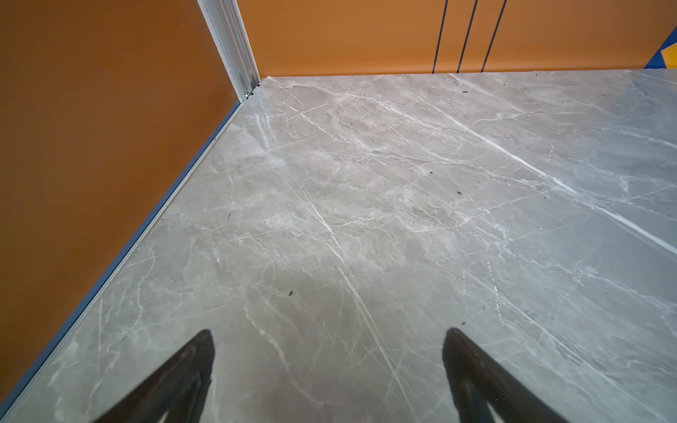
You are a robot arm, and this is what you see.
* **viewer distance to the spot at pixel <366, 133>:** 30.3 centimetres
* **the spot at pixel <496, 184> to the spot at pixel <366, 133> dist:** 15.3 centimetres
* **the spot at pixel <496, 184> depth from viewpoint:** 22.9 centimetres
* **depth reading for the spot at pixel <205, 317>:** 18.7 centimetres
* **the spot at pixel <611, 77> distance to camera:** 30.7 centimetres
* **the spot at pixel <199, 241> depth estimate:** 23.2 centimetres
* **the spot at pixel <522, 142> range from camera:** 25.7 centimetres
